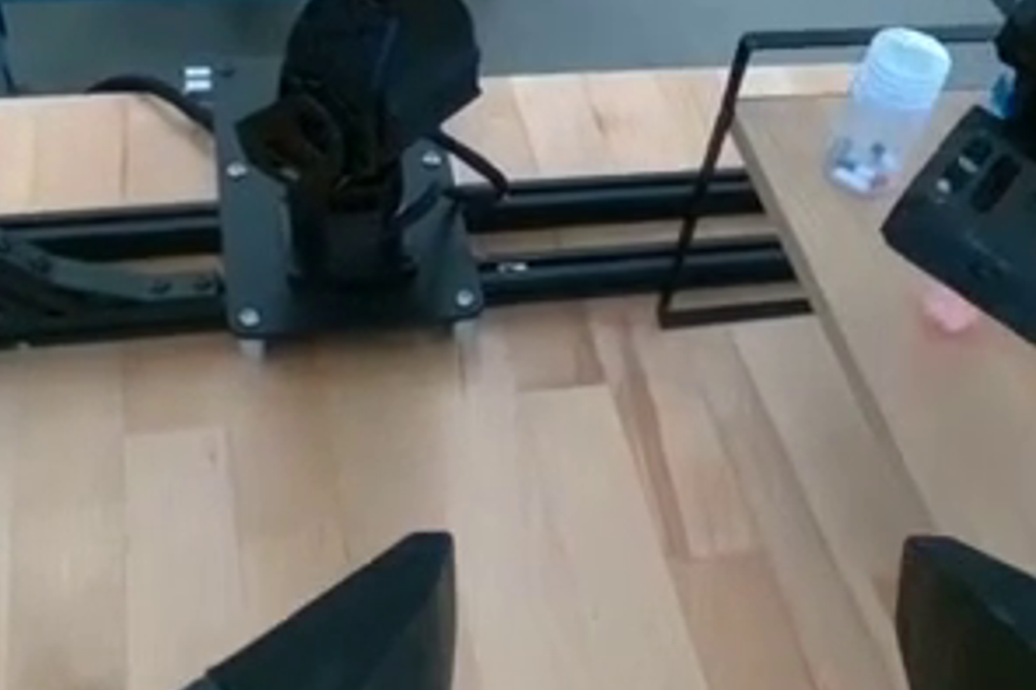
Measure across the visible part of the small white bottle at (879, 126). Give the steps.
Real size ≈ 6.7 cm
Opposite edges: (853, 189), (920, 31)
Apparent size = √((920 − 853)² + (189 − 31)²) = 172 px
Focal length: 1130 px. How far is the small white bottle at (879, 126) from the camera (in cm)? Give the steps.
Distance from the camera = focal length × real size / apparent size = 1130 × 6.7 / 172 = 44.0 cm
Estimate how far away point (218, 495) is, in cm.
51.7
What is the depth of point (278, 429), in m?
0.543
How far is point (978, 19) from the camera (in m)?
2.237
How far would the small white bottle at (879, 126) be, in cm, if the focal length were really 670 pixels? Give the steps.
Distance from the camera = focal length × real size / apparent size = 670 × 6.7 / 172 = 26.1 cm
